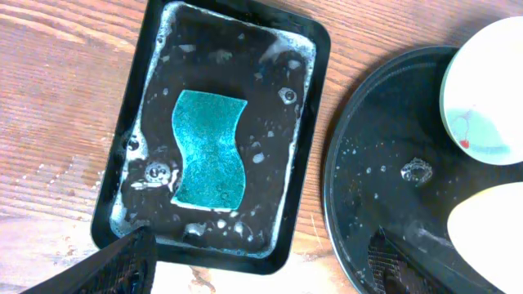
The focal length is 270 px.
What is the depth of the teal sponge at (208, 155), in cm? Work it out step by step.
Actual span ~ 12.3 cm
Edge pixels: (207, 207), (210, 93)
Apparent span = sqrt((210 - 207)**2 + (207 - 93)**2) = 114 px
Distance = focal length * actual span / apparent span = 270 * 12.3 / 114 = 29.1 cm
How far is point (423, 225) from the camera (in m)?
0.339
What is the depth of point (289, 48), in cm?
30.9
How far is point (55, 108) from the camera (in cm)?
26.0
